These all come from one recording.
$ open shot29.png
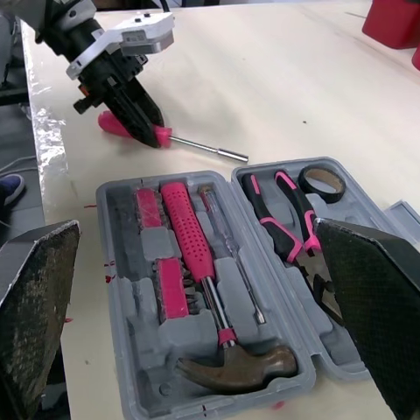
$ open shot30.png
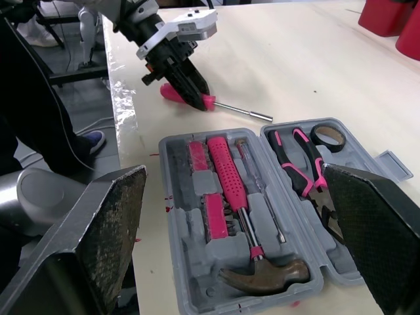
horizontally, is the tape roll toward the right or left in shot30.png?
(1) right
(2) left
(1)
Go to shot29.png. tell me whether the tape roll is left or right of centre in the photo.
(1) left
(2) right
(2)
